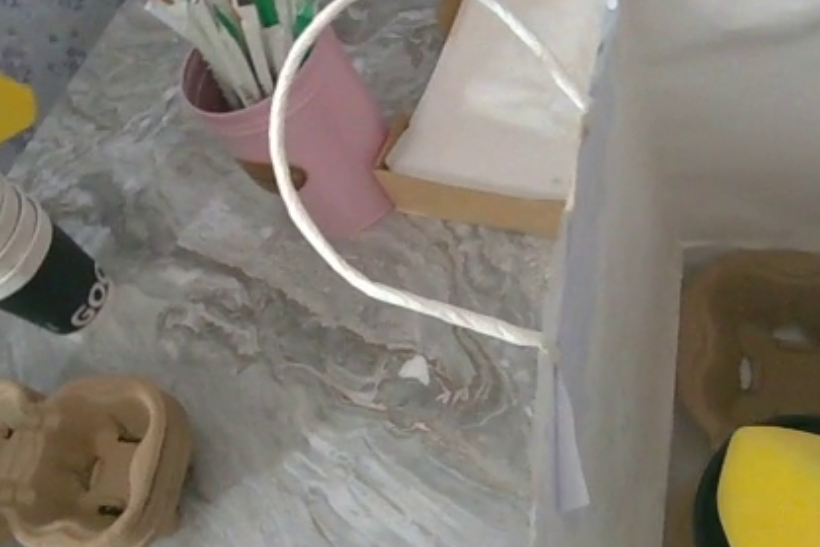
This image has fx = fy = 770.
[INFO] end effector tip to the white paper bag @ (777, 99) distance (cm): 27.9
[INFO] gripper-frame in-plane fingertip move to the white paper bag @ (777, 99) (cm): 17.4 right, then 2.9 down
